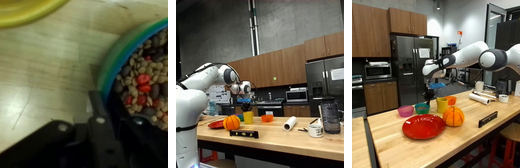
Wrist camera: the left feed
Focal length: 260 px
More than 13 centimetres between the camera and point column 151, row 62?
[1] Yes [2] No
1
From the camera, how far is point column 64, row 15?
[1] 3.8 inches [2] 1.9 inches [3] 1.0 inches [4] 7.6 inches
4
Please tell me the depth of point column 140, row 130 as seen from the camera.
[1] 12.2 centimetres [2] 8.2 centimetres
1
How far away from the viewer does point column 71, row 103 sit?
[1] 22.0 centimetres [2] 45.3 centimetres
1
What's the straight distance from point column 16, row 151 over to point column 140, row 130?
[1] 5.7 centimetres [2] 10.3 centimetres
1
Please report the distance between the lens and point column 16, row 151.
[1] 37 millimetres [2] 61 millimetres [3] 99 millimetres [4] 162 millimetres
3
